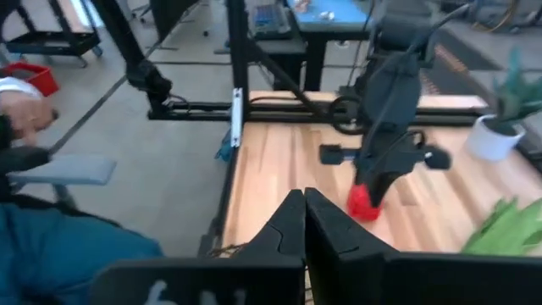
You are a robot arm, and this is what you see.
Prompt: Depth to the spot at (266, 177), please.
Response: 63.8 cm

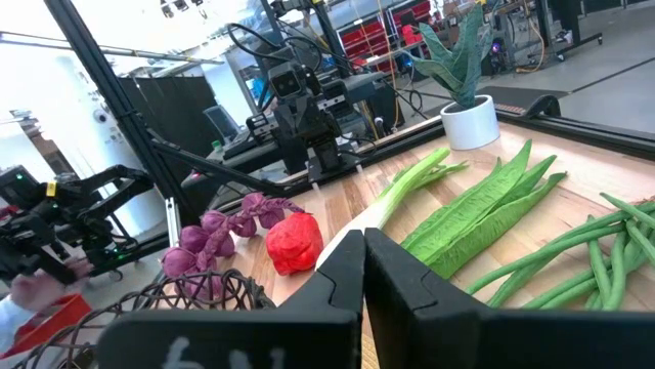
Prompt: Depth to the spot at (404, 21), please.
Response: 504.7 cm

